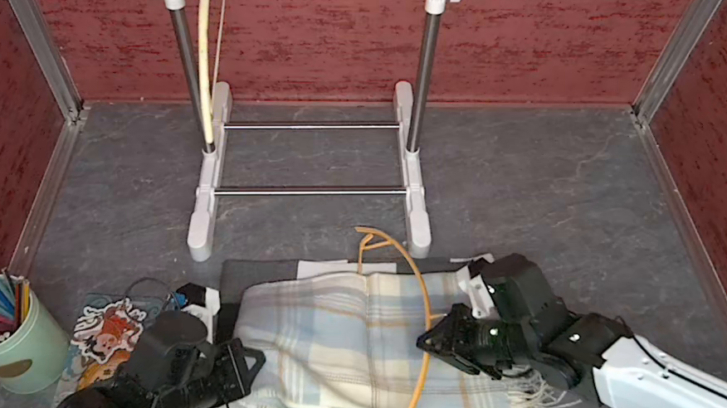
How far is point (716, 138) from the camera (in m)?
1.053
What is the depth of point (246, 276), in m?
0.979
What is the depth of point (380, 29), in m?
1.123
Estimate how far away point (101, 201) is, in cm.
108.2
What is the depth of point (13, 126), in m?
1.054
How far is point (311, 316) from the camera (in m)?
0.875
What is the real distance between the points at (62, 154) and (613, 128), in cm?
110.6
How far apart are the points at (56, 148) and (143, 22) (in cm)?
33.1
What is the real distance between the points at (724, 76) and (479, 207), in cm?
47.2
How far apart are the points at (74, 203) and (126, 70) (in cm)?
29.3
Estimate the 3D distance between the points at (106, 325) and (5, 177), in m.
0.331
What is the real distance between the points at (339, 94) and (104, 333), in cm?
64.1
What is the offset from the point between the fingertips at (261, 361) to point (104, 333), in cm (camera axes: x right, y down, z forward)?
-25.2, -0.2, 12.1
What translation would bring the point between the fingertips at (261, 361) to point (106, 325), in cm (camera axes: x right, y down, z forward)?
-25.3, -1.1, 13.4
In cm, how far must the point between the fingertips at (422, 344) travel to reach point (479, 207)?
33.1
